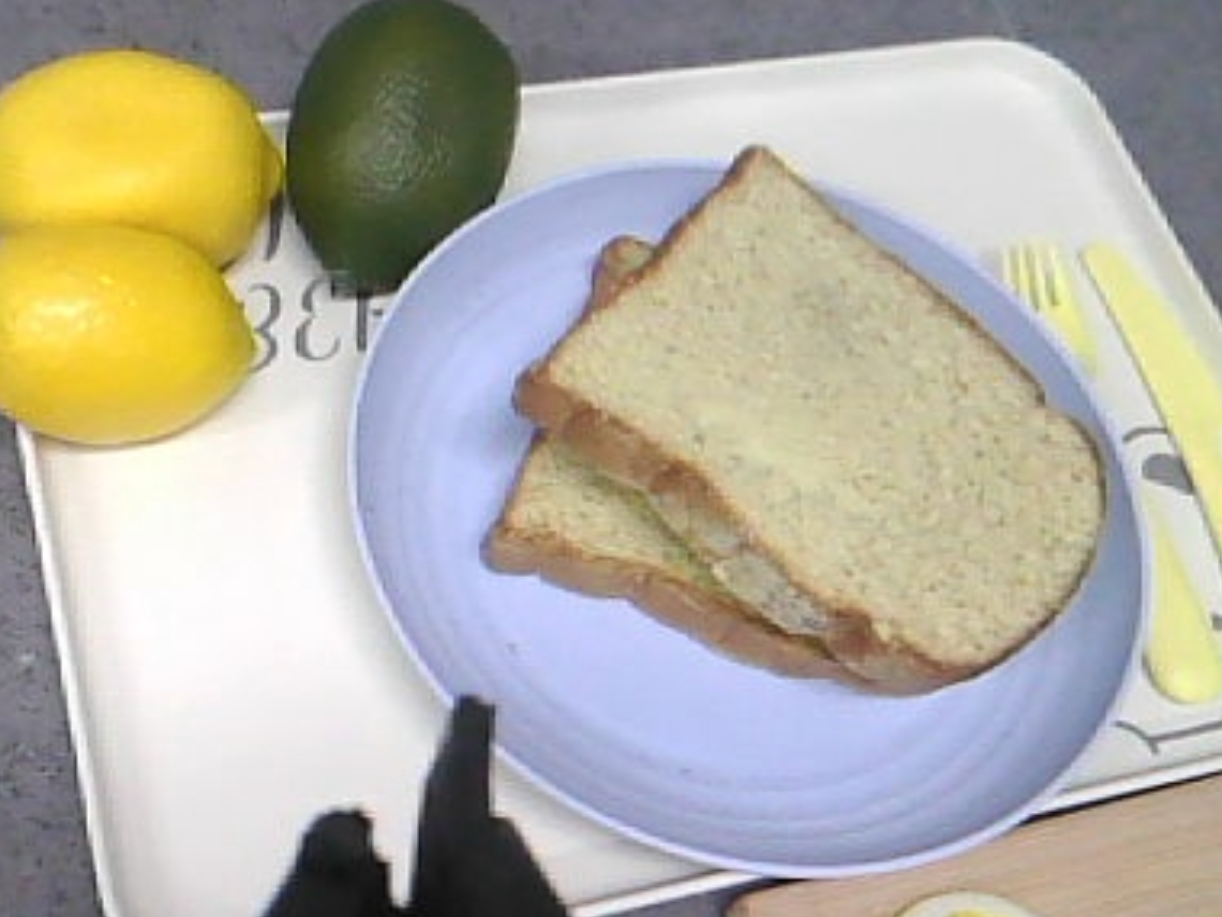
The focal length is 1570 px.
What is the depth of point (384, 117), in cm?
43.5
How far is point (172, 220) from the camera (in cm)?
42.7
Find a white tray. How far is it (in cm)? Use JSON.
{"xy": [200, 670], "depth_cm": 41.8}
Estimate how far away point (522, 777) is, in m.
0.42
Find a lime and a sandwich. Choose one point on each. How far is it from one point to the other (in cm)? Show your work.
Lime: at (400, 130), depth ≈ 43.5 cm
Sandwich: at (802, 458), depth ≈ 40.3 cm
Offset across the image ≈ 13.9 cm
Depth offset = 43.5 - 40.3 = 3.2 cm
Distance = √(offset across the image² + depth offset²) = √(13.9² + 3.2²) = 14.3 cm
